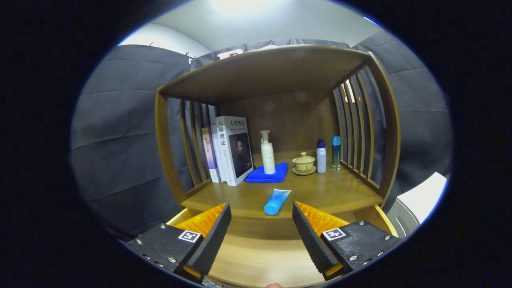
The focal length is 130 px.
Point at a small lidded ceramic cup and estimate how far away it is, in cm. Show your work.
Position in the image: (304, 163)
Edge pixels: (293, 163), (314, 163)
Apparent size = 314 - 293 = 21 px
Physical size ≈ 7.4 cm
Distance = focal length · physical size / apparent size = 130 · 7.4 / 21 = 45.8 cm
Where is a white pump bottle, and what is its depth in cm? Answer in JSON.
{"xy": [267, 154], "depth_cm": 47.4}
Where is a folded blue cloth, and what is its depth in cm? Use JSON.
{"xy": [267, 178], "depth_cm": 43.7}
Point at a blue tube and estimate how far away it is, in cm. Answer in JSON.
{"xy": [277, 201], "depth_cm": 26.2}
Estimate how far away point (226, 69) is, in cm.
23.8
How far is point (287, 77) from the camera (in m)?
0.33
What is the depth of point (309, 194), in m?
0.31
